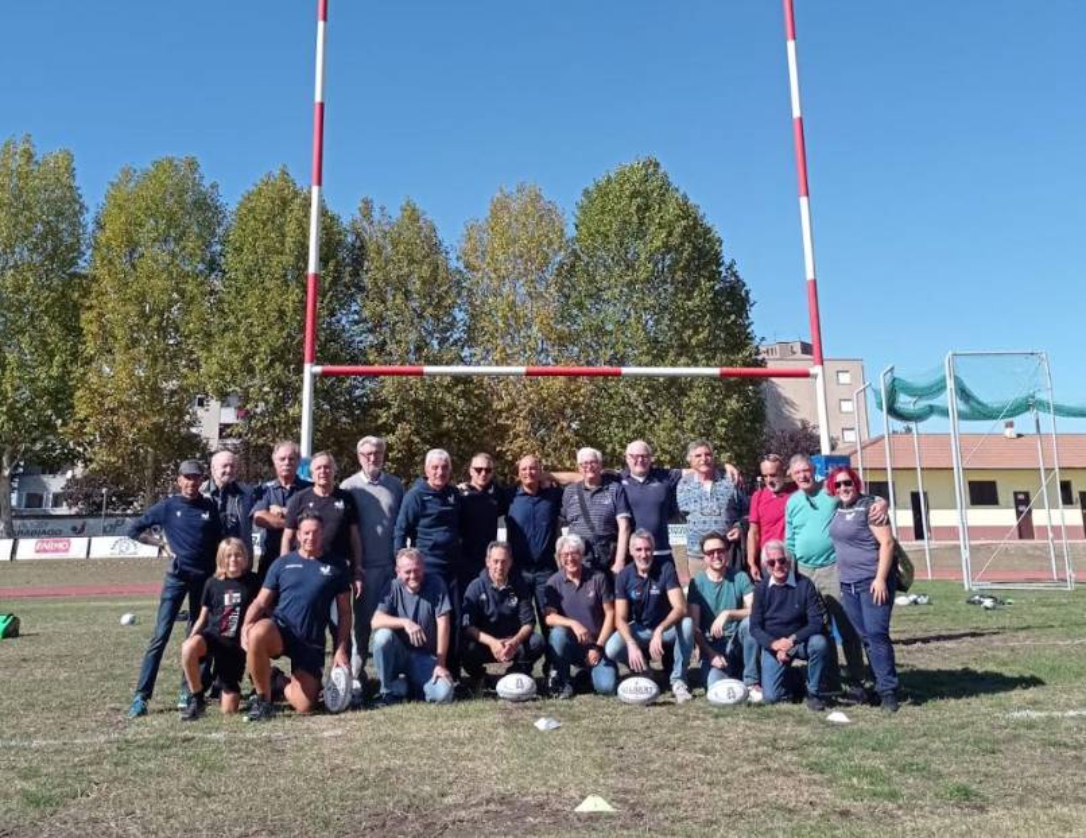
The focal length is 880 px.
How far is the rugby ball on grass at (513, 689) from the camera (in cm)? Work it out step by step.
Opposite edges: (494, 688), (537, 688)
Actual span: about 25.9 cm
Span in the image = 537 - 494 = 43 px
Distance = focal length * actual span / span in the image = 880 * 25.9 / 43 = 530.0 cm
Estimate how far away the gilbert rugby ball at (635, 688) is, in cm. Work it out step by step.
Opposite edges: (616, 690), (659, 690)
Actual span: about 25.6 cm
Span in the image = 659 - 616 = 43 px
Distance = focal length * actual span / span in the image = 880 * 25.6 / 43 = 523.9 cm
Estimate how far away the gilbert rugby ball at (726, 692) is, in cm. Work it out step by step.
Opposite edges: (706, 692), (747, 692)
Actual span: about 24.2 cm
Span in the image = 747 - 706 = 41 px
Distance = focal length * actual span / span in the image = 880 * 24.2 / 41 = 519.4 cm
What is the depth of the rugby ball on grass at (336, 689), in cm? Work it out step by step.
Opposite edges: (339, 666), (337, 713)
Actual span: about 27.7 cm
Span in the image = sqrt((339 - 337)^2 + (713 - 666)^2) = 47 px
Distance = focal length * actual span / span in the image = 880 * 27.7 / 47 = 518.6 cm
